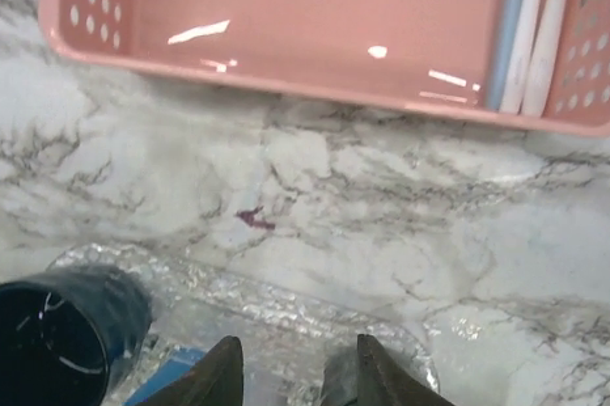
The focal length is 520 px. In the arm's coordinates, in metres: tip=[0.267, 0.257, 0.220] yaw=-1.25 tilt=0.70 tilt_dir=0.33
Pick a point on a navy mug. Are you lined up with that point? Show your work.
Navy mug: at (37, 349)
Spot straight below the gripper: (315, 259)
Gap right in the picture ≈ -0.184 m
Gap up in the picture ≈ -0.053 m
Picture right, in the arm's axes = (cos(yaw), sin(yaw)) = (cos(-1.25), sin(-1.25)) = (0.315, -0.949)
Picture up, in the arm's axes = (-sin(yaw), cos(yaw)) = (0.949, 0.315)
Move = gap right × picture right + gap up × picture up = -0.184 × (0.315, -0.949) + (-0.053) × (0.949, 0.315) = (-0.108, 0.158) m
Goal = tip + move = (0.267, 0.257) + (-0.108, 0.158) = (0.159, 0.415) m
Length of the move = √((-0.108)² + 0.158²) = 0.191 m
Lined up (within 0.02 m)? 0.191 ≥ 0.02, so no
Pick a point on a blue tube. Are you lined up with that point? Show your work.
Blue tube: at (505, 33)
Spot straight below the gripper: (315, 259)
Gap right in the picture ≈ 0.121 m
Gap up in the picture ≈ 0.141 m
Picture right, in the arm's axes = (cos(yaw), sin(yaw)) = (cos(-1.25), sin(-1.25)) = (0.315, -0.949)
Picture up, in the arm's axes = (-sin(yaw), cos(yaw)) = (0.949, 0.315)
Move = gap right × picture right + gap up × picture up = 0.121 × (0.315, -0.949) + 0.141 × (0.949, 0.315) = (0.172, -0.070) m
Goal = tip + move = (0.267, 0.257) + (0.172, -0.070) = (0.439, 0.187) m
Length of the move = √(0.172² + (-0.070)²) = 0.186 m
Lined up (within 0.02 m)? 0.186 ≥ 0.02, so no
